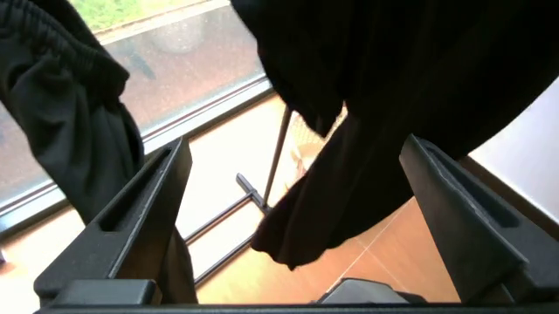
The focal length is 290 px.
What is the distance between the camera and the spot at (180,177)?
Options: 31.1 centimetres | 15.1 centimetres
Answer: 15.1 centimetres
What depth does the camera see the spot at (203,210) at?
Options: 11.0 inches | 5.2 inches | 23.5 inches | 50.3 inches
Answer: 50.3 inches
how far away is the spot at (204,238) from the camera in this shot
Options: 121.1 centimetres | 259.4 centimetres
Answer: 121.1 centimetres
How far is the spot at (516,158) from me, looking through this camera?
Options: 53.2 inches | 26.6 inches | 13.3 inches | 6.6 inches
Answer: 53.2 inches
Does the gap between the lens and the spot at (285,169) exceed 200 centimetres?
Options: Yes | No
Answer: No
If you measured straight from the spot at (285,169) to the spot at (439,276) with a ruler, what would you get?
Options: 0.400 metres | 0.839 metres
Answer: 0.839 metres
